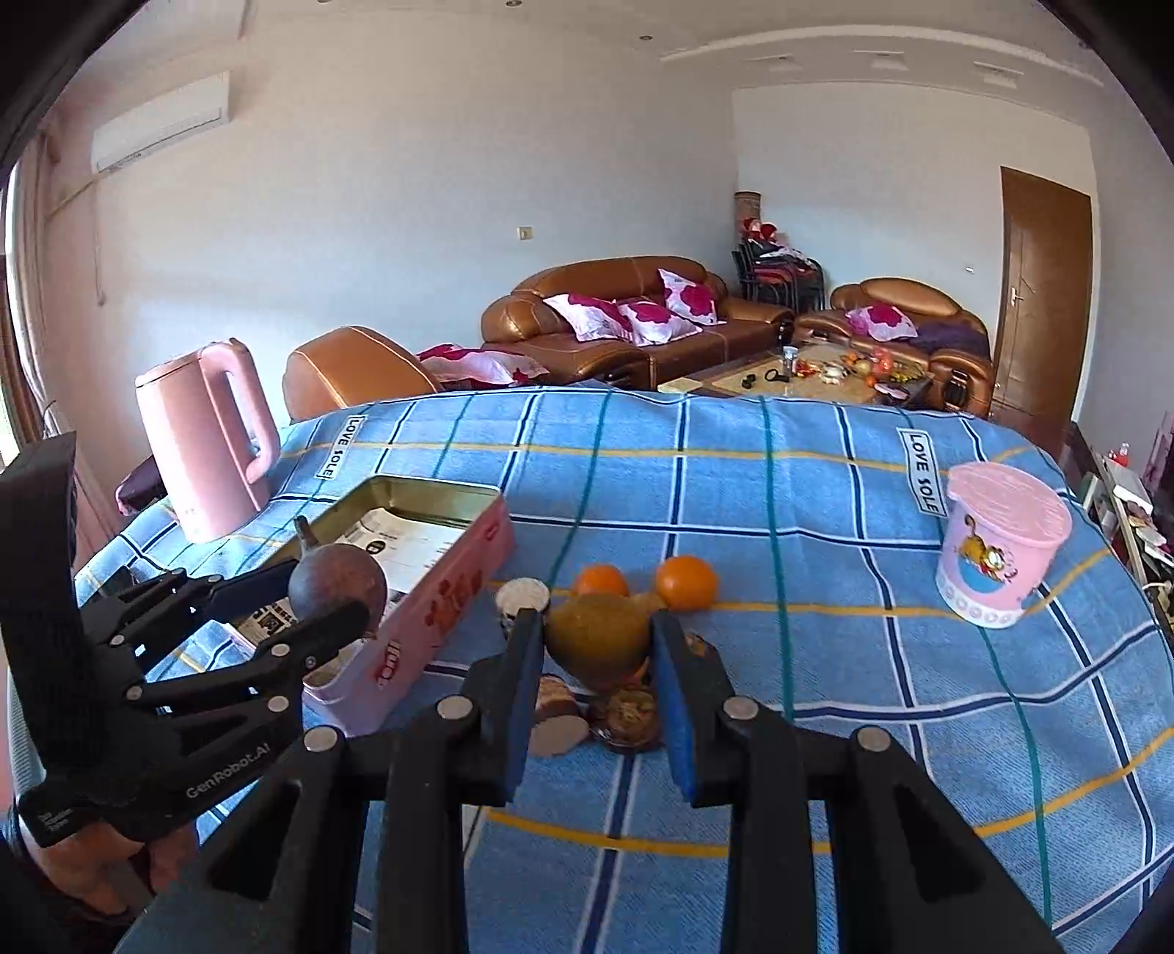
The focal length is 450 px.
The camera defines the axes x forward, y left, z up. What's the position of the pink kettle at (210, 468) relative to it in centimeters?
(37.5, 43.4, 4.2)
